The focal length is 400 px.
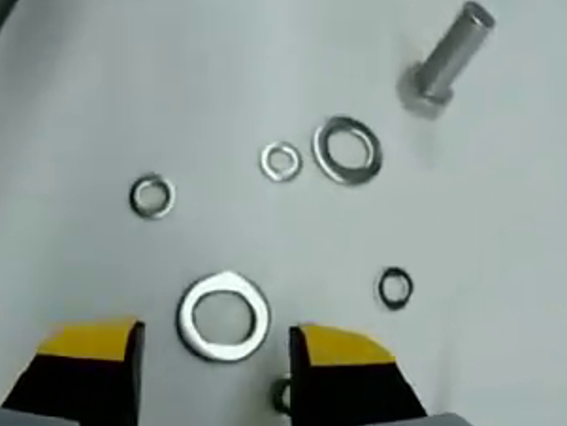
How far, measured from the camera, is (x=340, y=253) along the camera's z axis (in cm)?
16.8

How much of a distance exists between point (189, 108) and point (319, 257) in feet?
0.291

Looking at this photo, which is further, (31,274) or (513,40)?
(513,40)

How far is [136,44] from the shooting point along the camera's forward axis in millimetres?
181

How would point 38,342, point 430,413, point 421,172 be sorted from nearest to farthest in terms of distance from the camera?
1. point 38,342
2. point 430,413
3. point 421,172

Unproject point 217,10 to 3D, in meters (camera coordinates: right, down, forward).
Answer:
(-0.034, -0.113, 0.202)

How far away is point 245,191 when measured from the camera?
0.550 feet

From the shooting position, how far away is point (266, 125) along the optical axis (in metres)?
0.181

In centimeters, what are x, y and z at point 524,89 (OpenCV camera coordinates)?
(18.3, -8.0, 24.6)

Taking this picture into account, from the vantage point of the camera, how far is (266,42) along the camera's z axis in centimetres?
20.0

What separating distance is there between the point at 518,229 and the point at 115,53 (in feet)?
0.780

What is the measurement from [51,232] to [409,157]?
0.556 feet

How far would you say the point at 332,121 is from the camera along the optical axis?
19.0 cm

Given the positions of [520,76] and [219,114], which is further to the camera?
[520,76]

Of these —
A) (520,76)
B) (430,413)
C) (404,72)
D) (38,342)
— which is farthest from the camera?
(520,76)

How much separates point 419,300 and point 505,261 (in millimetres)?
62

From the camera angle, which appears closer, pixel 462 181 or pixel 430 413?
pixel 430 413

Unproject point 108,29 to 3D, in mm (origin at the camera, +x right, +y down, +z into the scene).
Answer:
(-91, -97, 181)

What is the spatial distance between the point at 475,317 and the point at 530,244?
0.201ft

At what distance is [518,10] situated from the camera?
294 millimetres

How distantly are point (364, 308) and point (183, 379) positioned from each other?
7.7 cm

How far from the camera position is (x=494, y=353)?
0.556 feet

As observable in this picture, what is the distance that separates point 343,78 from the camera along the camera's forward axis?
203 mm
